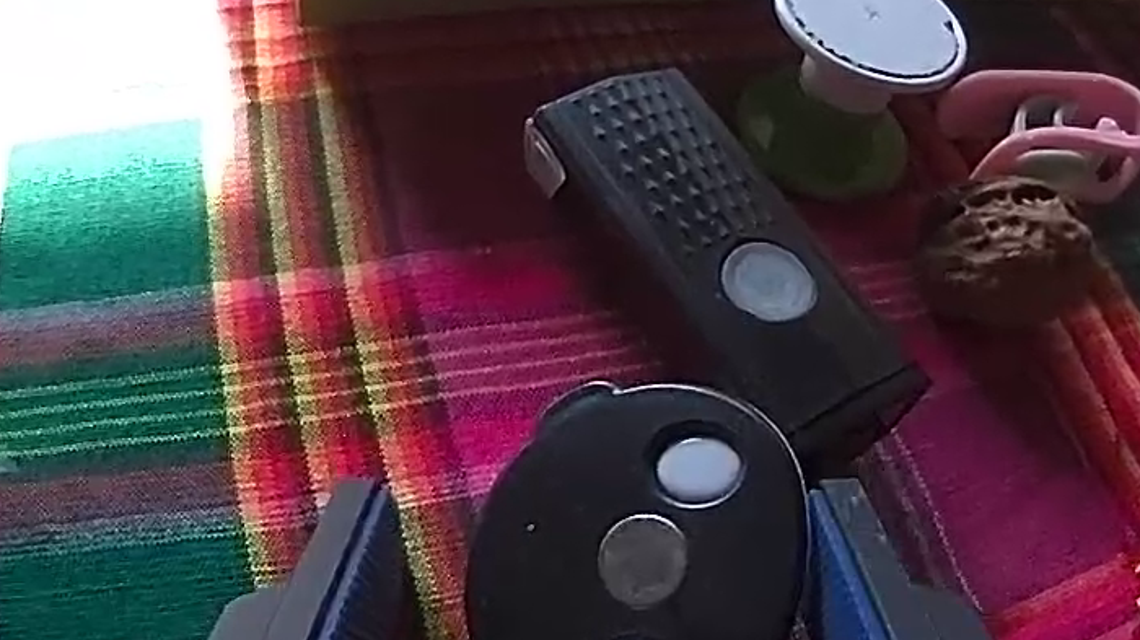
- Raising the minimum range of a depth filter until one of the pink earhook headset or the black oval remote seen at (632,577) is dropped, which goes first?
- the black oval remote
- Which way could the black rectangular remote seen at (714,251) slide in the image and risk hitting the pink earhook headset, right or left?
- right
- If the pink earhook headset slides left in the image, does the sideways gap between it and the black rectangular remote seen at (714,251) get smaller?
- yes
